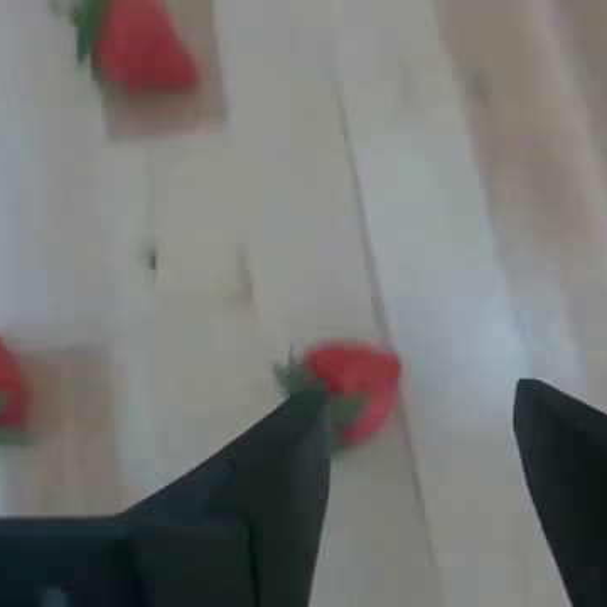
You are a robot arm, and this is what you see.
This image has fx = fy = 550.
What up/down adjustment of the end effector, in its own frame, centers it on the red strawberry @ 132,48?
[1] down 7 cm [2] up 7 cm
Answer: 2
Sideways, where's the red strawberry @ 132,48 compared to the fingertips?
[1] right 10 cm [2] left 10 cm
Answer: 2
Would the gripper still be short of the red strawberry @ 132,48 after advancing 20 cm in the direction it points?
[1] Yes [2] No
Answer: 2
